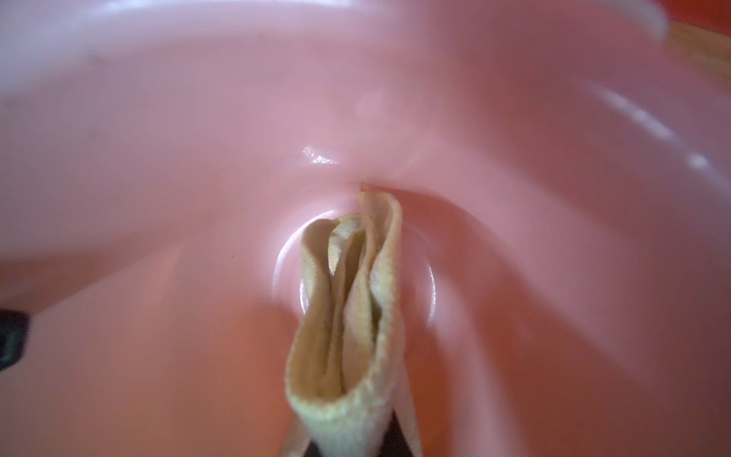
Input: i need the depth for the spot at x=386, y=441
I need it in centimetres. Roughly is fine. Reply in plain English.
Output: Approximately 5cm.
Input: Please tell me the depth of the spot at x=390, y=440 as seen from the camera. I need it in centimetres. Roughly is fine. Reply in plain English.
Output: The spot at x=390, y=440 sits about 5cm away.
